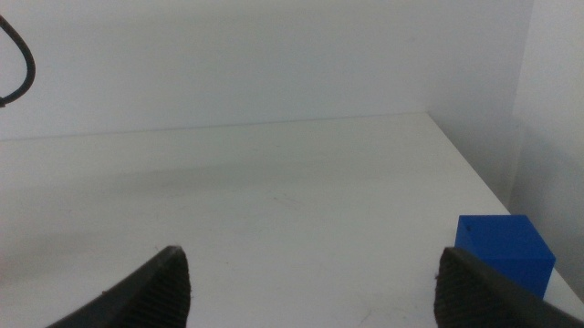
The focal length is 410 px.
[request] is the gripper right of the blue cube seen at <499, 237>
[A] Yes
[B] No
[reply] [B]
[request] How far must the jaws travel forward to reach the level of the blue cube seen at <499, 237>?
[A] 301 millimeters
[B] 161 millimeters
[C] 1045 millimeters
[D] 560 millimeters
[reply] [B]
